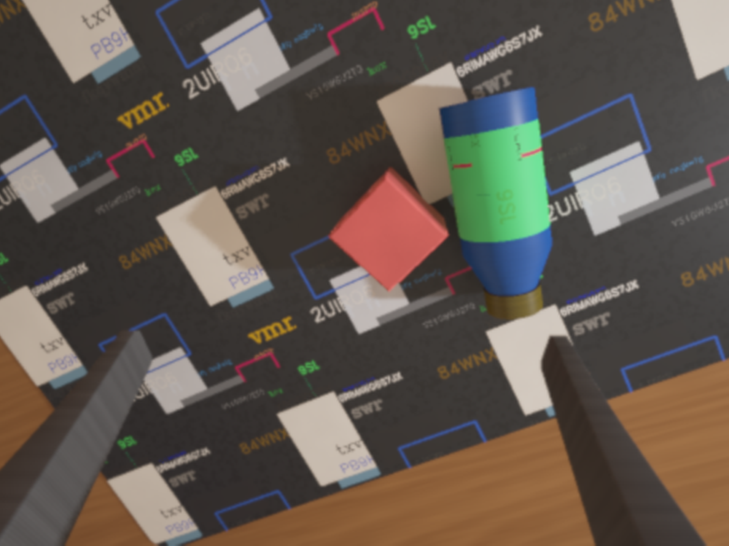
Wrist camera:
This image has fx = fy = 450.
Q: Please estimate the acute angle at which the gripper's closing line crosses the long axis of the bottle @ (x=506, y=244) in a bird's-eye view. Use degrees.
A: around 78 degrees
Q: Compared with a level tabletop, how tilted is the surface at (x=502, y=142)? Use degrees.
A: around 4 degrees
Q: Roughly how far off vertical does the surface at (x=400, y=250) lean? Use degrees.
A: around 90 degrees
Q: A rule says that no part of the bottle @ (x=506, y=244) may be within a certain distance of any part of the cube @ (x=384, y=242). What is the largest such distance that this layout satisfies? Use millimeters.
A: around 6 millimetres
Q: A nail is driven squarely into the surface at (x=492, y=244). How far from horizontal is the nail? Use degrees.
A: around 66 degrees
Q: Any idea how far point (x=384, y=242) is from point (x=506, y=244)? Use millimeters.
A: around 59 millimetres
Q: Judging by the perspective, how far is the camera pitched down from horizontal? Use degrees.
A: around 69 degrees
